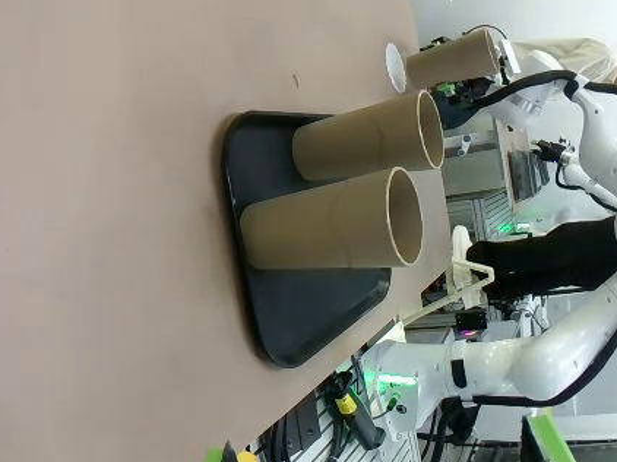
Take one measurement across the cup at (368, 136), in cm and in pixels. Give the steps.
True size ~ 16.1 cm
Edge pixels: (293, 144), (440, 129)
Size in the image = sqrt((440 - 293)**2 + (144 - 129)**2) = 148 px
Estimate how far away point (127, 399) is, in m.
0.330
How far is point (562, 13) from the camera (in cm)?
265.0
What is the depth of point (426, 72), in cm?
97.0
